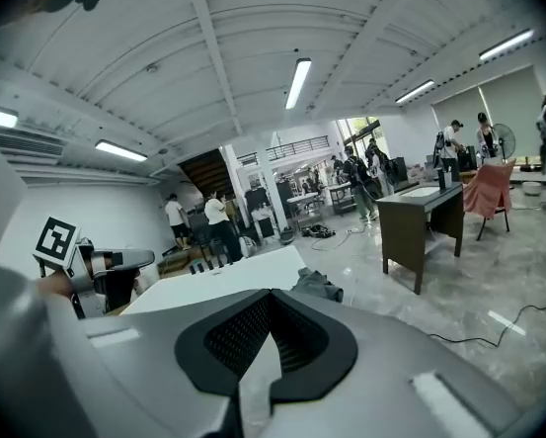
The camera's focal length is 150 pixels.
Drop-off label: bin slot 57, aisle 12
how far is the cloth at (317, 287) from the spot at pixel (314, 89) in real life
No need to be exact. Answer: Roughly 134 inches.
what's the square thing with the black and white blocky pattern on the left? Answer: A fiducial marker
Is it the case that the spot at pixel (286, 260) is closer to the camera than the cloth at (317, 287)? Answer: No.
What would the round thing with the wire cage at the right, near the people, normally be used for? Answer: It's a fan, used to blow air and keep people cool.
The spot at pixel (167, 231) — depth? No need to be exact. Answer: Roughly 167 inches.
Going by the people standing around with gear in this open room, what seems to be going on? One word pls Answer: Setup
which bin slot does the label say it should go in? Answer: It should go in bin slot 57.
